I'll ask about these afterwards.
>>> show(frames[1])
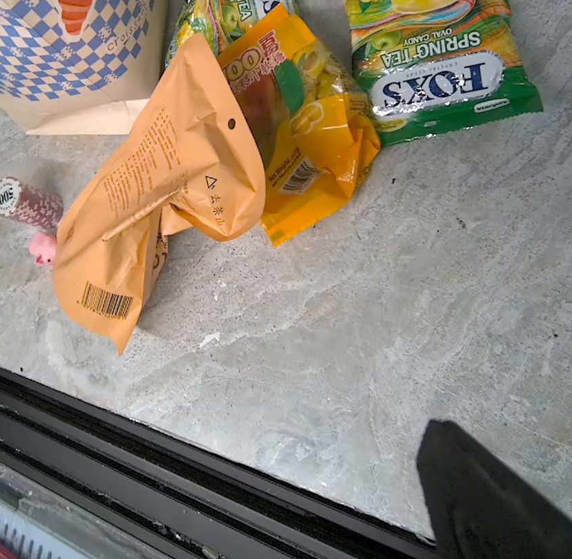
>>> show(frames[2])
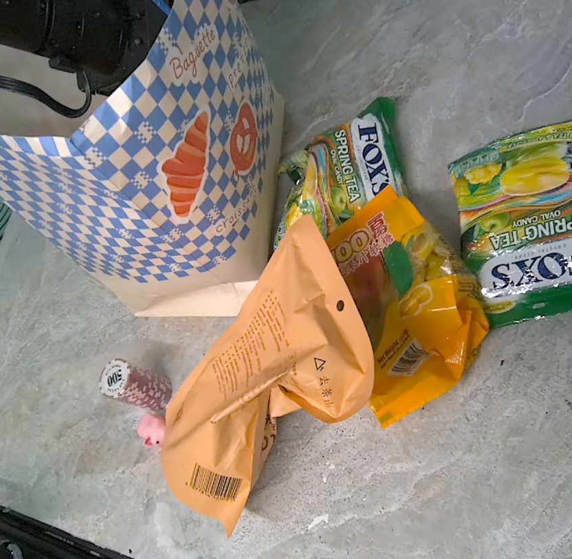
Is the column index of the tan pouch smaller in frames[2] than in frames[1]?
no

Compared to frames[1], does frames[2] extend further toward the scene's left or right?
left

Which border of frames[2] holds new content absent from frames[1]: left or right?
left

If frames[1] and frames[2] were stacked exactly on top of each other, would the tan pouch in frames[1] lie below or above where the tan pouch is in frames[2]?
above

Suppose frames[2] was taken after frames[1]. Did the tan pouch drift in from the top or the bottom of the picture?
the top

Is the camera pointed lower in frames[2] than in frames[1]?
no

